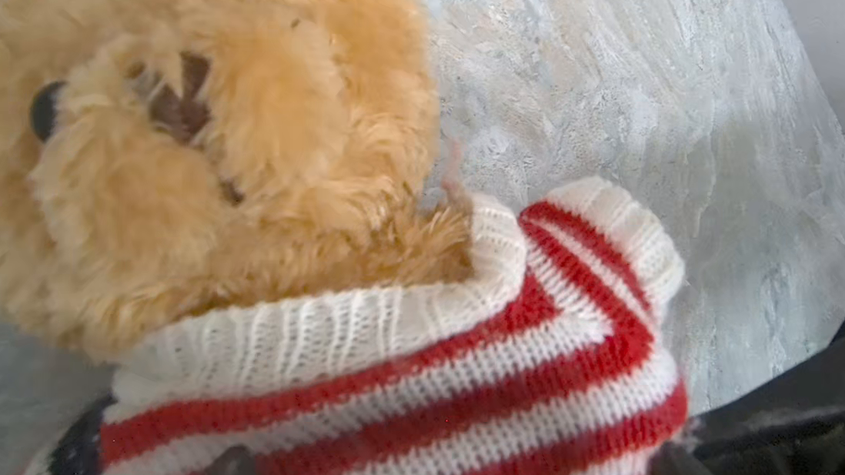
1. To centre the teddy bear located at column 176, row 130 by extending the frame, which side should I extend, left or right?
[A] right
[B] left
B
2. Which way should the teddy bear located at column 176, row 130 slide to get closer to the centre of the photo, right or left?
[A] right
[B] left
A
